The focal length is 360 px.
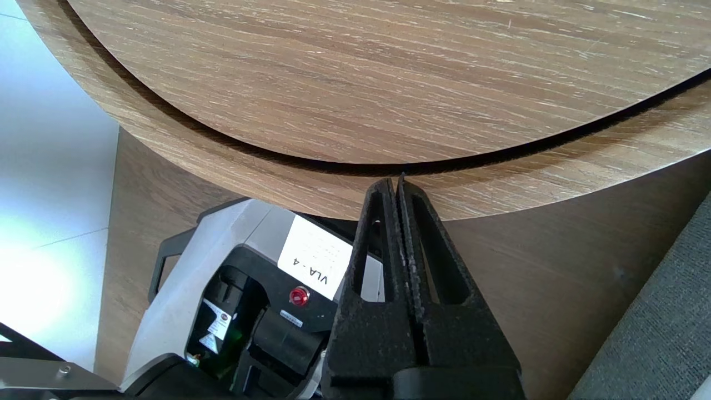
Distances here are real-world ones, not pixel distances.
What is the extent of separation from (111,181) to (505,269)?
105.5cm

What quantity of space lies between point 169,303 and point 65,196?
1.644ft

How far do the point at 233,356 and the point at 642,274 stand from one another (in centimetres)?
75.3

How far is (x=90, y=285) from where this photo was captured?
1.12 metres

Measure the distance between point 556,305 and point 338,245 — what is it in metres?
0.44

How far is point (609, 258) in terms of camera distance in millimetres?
623

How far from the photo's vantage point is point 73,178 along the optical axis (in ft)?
3.06

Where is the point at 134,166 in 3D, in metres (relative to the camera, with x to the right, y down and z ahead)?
(-0.599, -0.099, 0.983)

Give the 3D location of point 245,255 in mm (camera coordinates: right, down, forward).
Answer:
(-185, 91, 614)

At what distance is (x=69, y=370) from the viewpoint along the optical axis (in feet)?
1.12

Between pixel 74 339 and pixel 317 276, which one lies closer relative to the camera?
pixel 317 276

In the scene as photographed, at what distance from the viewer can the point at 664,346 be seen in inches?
17.32

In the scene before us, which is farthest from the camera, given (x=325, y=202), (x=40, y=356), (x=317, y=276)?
(x=317, y=276)

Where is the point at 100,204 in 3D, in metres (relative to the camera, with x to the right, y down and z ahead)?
(-0.723, 0.006, 1.026)

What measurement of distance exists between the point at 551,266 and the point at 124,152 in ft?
3.53

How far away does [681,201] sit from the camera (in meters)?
0.57

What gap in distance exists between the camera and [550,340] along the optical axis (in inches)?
26.74

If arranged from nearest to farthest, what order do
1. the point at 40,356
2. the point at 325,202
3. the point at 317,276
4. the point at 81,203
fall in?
the point at 325,202
the point at 40,356
the point at 317,276
the point at 81,203

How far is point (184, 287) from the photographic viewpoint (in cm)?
68.5

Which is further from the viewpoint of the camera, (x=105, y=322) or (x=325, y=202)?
(x=105, y=322)

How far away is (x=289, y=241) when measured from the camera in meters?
0.57

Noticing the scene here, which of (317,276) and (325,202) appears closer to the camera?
(325,202)

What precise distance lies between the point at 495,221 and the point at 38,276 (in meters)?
1.17
